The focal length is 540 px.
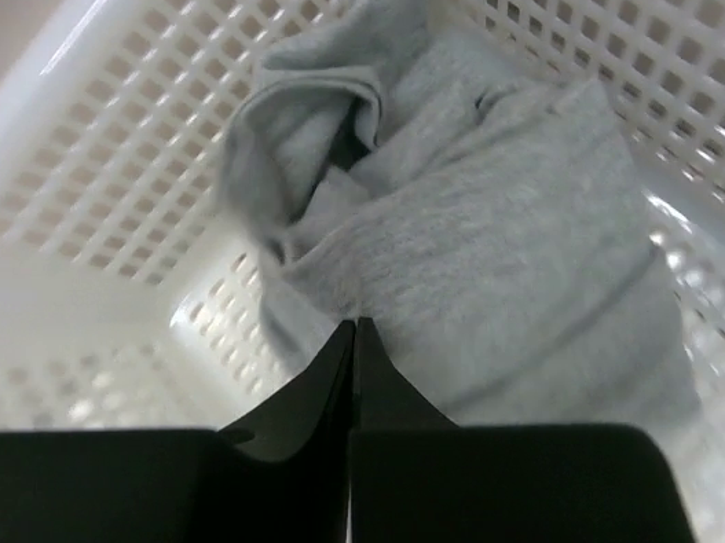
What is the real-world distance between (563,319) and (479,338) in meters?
0.03

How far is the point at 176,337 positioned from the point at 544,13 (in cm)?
20.7

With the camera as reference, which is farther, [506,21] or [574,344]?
[506,21]

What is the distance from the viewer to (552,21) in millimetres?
186

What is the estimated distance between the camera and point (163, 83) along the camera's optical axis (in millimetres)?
187

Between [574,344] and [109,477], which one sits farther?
[574,344]

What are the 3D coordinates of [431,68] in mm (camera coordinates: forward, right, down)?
(223, 29, -85)

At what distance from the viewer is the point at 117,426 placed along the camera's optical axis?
206mm

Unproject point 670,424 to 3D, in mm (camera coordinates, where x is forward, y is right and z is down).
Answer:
(180, 104, 52)

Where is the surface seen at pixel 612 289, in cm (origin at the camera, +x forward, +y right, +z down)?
(16.8, 7.9, 0.6)

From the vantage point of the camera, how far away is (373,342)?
0.412 ft

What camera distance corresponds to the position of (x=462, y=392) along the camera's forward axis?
0.16 metres

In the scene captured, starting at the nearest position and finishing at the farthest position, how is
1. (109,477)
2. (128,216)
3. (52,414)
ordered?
(109,477)
(52,414)
(128,216)

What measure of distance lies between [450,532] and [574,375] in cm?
15.1

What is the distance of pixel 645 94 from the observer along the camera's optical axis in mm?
174

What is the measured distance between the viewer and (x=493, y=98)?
0.20m

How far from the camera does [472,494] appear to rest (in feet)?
0.10

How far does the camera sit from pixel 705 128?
0.537 feet

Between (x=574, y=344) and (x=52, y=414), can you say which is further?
(x=52, y=414)

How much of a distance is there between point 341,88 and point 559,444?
18.3cm

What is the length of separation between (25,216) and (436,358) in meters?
0.15

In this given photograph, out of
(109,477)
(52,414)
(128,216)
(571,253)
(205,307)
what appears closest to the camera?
(109,477)

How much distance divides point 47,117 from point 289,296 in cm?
9.8
